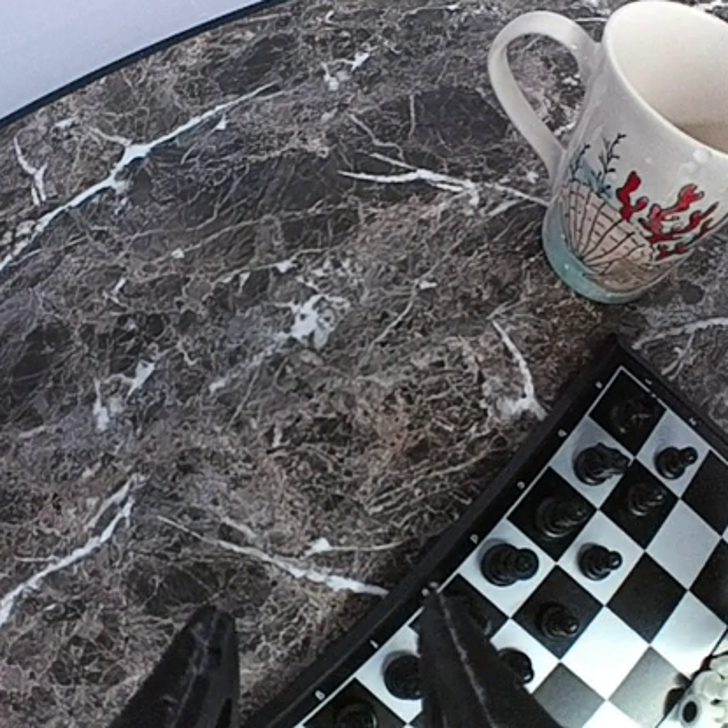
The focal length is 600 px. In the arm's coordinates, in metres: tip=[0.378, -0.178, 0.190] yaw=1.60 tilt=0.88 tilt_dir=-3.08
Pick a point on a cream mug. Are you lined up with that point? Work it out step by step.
Cream mug: at (663, 149)
Spot straight below the gripper: (340, 604)
Offset right in the picture ~ 0.123 m
Offset up in the picture ~ 0.141 m
Picture right, in the arm's axes = (cos(yaw), sin(yaw)) = (cos(1.60), sin(1.60)) = (-0.029, 1.000)
Picture up, in the arm's axes = (-sin(yaw), cos(yaw)) = (-1.000, -0.029)
Move = offset right * picture right + offset up * picture up = 0.123 * (-0.029, 1.000) + 0.141 * (-1.000, -0.029) = (-0.145, 0.119) m
Target = tip + move = (0.378, -0.178) + (-0.145, 0.119) = (0.233, -0.059) m
Distance to move = sqrt((-0.145)**2 + 0.119**2) = 0.188 m
Lined up (within 0.02 m)? 0.188 >= 0.02, so no
